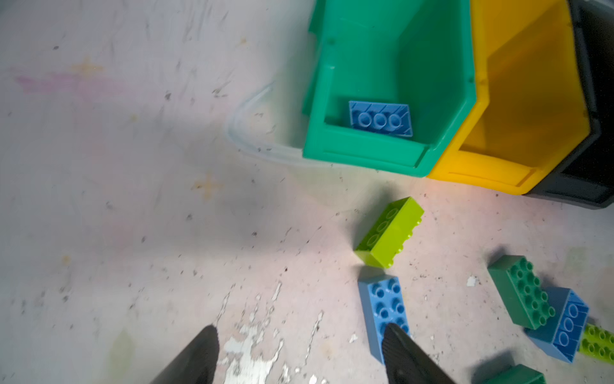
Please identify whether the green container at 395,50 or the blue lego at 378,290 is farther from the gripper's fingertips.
the green container
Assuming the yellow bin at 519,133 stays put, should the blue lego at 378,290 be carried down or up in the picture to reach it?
up
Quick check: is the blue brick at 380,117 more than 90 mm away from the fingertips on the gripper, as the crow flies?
yes
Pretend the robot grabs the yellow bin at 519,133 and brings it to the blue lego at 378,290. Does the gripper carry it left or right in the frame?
left
